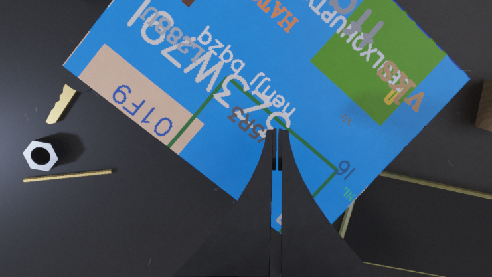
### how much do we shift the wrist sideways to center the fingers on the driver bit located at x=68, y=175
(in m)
About 0.147 meters left, I think.

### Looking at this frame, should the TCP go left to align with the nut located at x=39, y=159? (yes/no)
yes

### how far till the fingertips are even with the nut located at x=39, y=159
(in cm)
3.4 centimeters from the fingertips.

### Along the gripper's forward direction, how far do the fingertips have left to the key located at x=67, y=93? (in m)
About 0.064 meters.

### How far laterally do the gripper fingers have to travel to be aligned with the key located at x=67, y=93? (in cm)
14.0 centimeters left.

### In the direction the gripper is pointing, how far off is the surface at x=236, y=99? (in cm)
2.5 centimeters more.

